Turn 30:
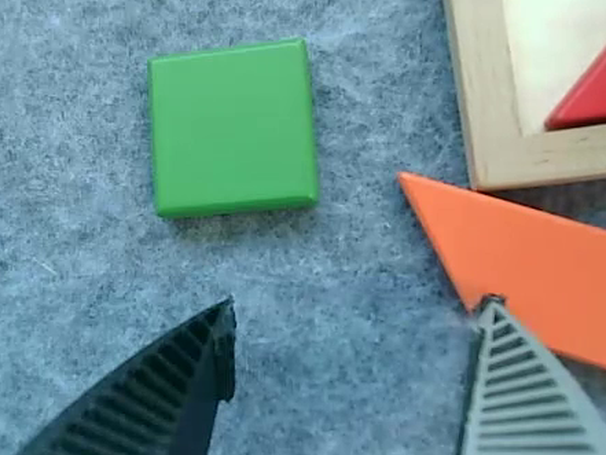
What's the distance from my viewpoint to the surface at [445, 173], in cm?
13.4 centimetres

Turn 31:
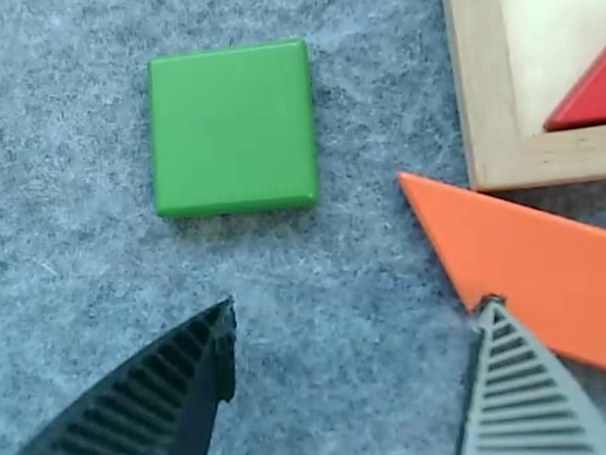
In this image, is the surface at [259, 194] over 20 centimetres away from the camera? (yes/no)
No

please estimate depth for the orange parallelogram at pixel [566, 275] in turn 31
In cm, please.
12.1 centimetres

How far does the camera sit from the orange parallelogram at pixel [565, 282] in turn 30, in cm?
12.1 centimetres

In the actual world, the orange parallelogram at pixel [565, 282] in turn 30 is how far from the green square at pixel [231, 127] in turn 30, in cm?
7.1 centimetres

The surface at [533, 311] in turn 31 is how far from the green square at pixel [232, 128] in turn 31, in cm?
6.9 centimetres

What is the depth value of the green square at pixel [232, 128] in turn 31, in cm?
12.8 centimetres

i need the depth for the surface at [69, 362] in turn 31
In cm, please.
13.5 centimetres

